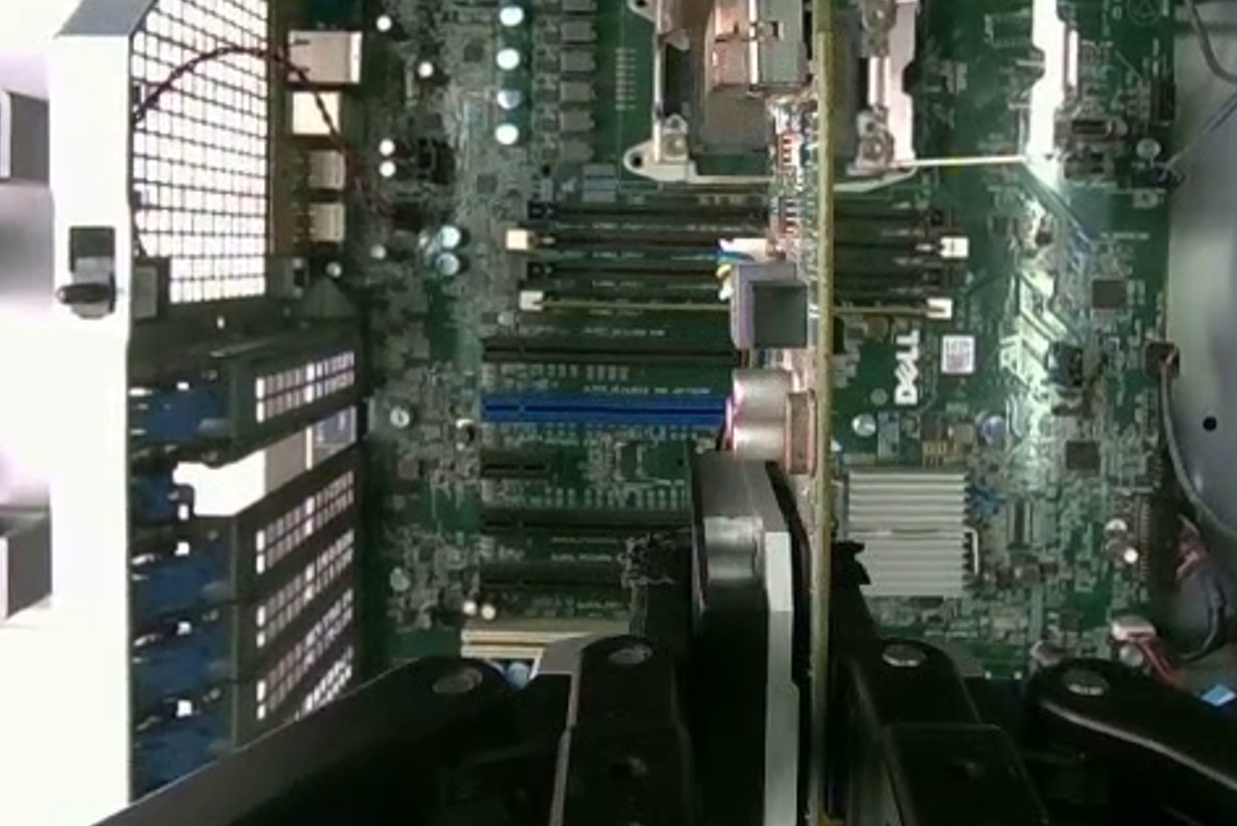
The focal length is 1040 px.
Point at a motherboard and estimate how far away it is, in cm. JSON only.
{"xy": [538, 213], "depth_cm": 34.9}
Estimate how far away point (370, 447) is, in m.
0.368
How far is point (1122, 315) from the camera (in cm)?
36.8
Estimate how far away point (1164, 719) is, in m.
0.096
